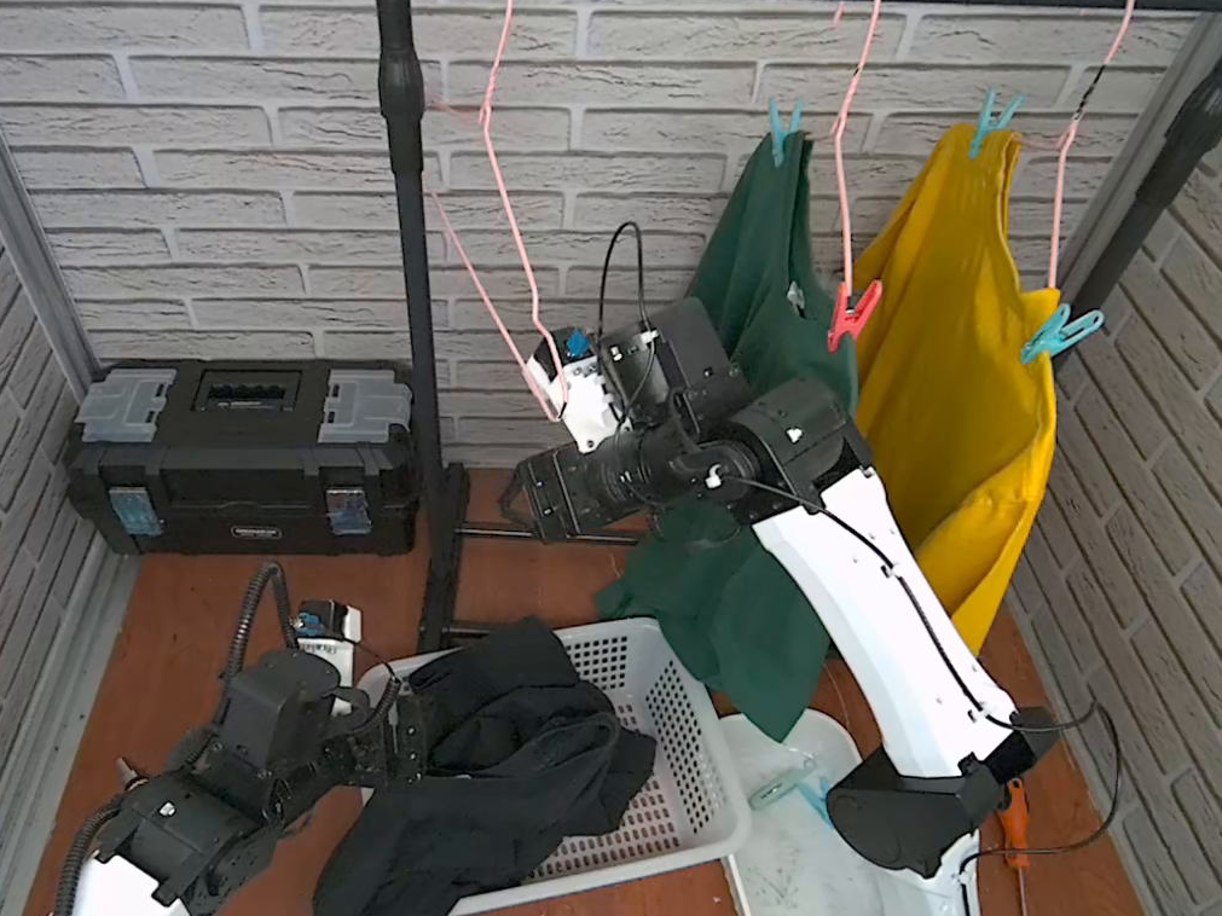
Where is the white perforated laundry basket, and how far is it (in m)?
(685, 803), 0.903 m
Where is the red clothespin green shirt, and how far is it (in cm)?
(852, 322), 57.2 cm
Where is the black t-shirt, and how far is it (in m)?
(508, 729), 0.885 m
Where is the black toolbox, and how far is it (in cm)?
(252, 457), 100.7 cm
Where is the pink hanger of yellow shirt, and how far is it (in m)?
(1053, 236), 0.607 m
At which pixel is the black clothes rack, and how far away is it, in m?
(1208, 128), 0.609 m
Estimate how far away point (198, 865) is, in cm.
50.5
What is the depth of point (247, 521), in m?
1.060
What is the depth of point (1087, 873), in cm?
88.6
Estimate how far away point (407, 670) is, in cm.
90.7
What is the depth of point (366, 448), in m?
1.005
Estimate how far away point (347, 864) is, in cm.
75.8
